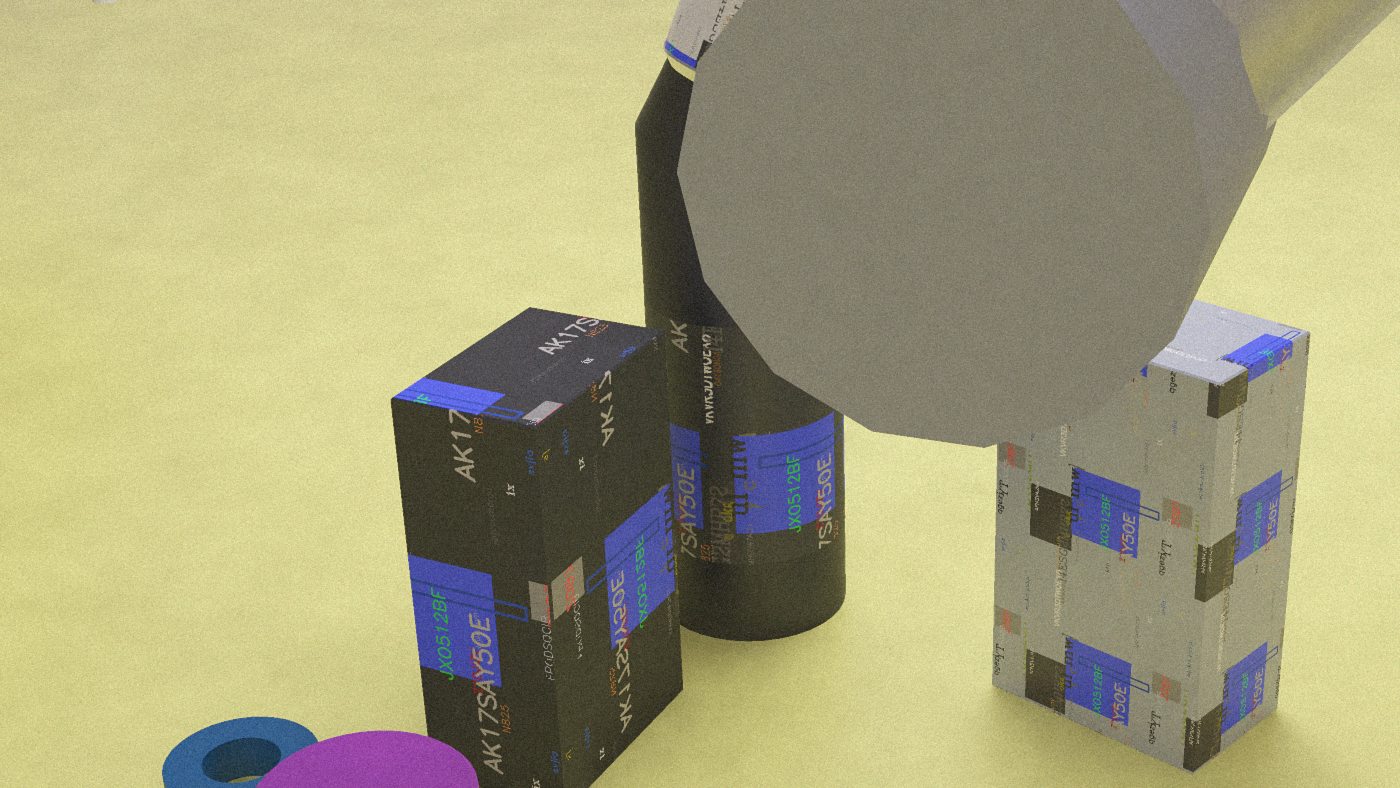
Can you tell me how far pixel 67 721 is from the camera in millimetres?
925

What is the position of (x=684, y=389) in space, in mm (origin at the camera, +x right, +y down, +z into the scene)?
(-7, -2, 920)

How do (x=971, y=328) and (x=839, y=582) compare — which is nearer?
(x=971, y=328)

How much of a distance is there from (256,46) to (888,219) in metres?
1.616

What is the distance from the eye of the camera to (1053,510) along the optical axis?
2.827 ft

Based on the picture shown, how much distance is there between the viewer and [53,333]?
4.361 feet

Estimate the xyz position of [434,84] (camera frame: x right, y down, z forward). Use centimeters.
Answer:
(-22.6, -26.4, 180.1)

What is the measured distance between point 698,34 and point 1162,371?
0.234 metres

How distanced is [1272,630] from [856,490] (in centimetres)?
27.5

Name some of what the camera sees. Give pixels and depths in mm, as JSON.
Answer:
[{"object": "box", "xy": [542, 546], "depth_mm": 798}]

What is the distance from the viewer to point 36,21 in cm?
205.2

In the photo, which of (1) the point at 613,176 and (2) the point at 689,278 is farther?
(1) the point at 613,176

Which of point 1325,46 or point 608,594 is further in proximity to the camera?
point 608,594

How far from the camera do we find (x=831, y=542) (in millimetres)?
963

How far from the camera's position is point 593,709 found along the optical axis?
0.855 m

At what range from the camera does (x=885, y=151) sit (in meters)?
0.403

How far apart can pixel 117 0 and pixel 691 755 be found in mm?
1466

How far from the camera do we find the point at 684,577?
96.3 cm
